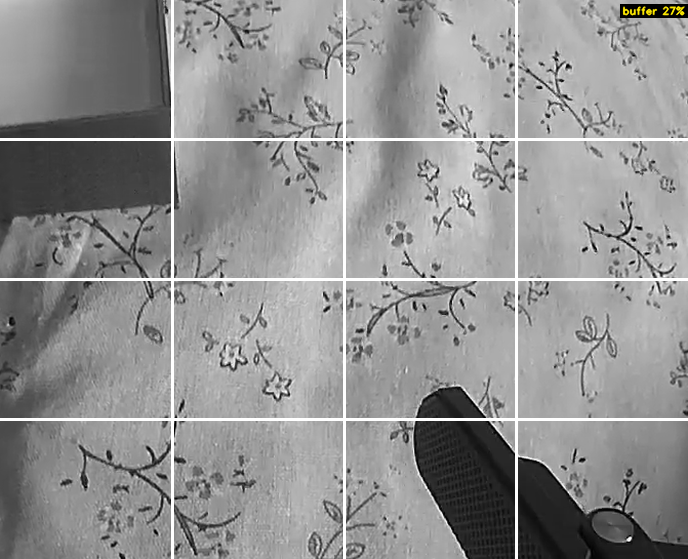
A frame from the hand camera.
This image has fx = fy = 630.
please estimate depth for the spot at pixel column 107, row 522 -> about 0.171 m
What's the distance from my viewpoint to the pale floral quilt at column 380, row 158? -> about 0.246 m
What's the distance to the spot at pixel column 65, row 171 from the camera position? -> about 0.188 m
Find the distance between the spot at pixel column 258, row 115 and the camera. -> about 0.243 m
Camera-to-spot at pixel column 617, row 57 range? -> about 0.310 m
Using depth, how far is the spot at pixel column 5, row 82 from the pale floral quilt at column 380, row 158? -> about 0.145 m
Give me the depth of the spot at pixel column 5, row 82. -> about 0.187 m
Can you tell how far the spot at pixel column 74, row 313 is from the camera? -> about 0.195 m
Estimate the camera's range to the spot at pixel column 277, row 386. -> about 0.208 m
